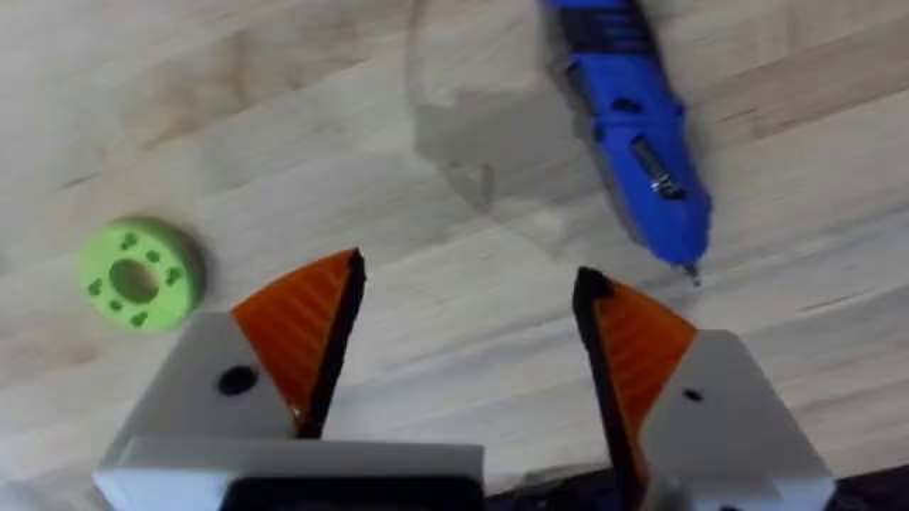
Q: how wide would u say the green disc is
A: around 8.8 cm
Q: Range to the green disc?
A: around 40.4 cm
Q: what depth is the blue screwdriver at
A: around 29.8 cm
